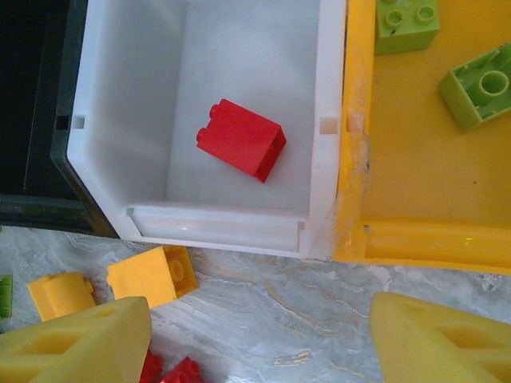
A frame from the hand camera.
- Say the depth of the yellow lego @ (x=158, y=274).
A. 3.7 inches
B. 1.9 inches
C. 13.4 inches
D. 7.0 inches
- D.
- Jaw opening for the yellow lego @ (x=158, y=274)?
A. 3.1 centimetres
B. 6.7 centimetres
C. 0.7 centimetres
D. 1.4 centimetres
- A.
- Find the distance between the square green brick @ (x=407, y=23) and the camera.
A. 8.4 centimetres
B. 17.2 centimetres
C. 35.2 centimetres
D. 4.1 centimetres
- B.
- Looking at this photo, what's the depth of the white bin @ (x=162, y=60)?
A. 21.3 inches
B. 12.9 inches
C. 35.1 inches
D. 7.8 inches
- D.
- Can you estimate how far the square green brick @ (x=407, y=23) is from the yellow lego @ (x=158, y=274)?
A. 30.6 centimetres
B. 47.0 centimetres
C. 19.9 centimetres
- C.
